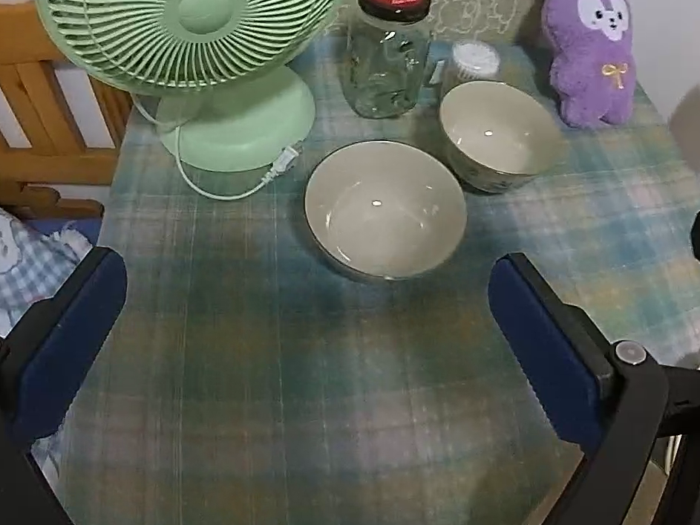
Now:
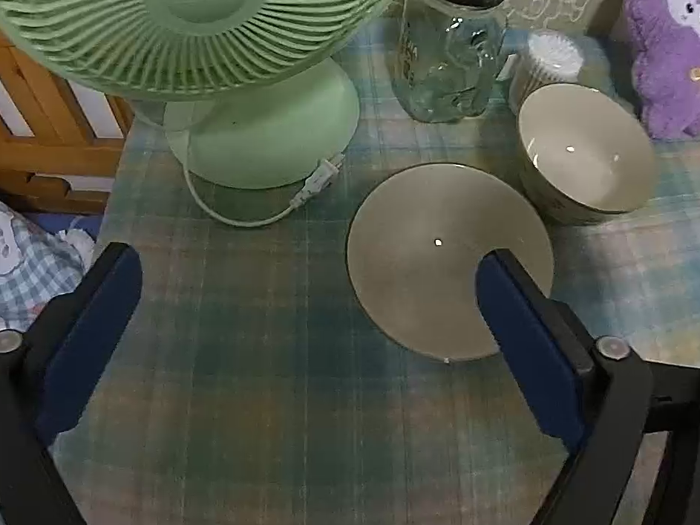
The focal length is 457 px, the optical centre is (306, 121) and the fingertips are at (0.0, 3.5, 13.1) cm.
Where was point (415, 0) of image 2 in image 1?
[356, 20]
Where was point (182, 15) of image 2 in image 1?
[188, 27]
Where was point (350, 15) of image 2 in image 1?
[301, 29]
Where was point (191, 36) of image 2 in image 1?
[193, 43]
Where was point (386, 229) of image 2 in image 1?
[336, 193]
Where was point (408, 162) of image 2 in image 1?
[352, 142]
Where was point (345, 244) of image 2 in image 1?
[304, 207]
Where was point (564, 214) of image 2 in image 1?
[481, 180]
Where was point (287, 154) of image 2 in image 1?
[258, 143]
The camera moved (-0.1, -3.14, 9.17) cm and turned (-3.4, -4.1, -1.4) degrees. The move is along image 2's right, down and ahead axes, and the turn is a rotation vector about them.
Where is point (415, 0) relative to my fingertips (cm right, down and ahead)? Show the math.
Match in image 1: (356, 20)
Lens distortion: too large to triangulate
Depth by eye ≈ 33.3 cm
Right of the camera ≈ 8.3 cm
Down from the camera ≈ -9.2 cm
From the fingertips = (right, down, depth) − fingertips = (8.3, -9.2, 33.3) − (0.0, 3.5, 13.1) = (8.3, -12.7, 20.2) cm
Between the fingers? no
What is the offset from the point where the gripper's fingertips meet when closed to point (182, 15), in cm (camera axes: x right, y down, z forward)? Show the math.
Match in image 1: (188, 27)
Lens distortion: small
Without the rotation = (188, 27) rotated by (3.4, 4.1, 1.4) degrees = (224, -2)
Parallax in x = 224 − 182 = 42 px
Pixels from centre = 224 − 306 = -82 px
Depth = (focal length × move right − pixels from centre × move ahead) ÷ parallax = (457 × (-0.1) − (-82) × 9.17) ÷ 42 = (-45.7 − (-751.94)) ÷ 42 = 706.24 ÷ 42 = 16.8 cm
Right of the camera ≈ -4.8 cm
Down from the camera ≈ -4.1 cm
From the fingertips = (right, down, depth) − fingertips = (-4.8, -4.1, 16.8) − (0.0, 3.5, 13.1) = (-4.8, -7.6, 3.7) cm
Between the fingers? no
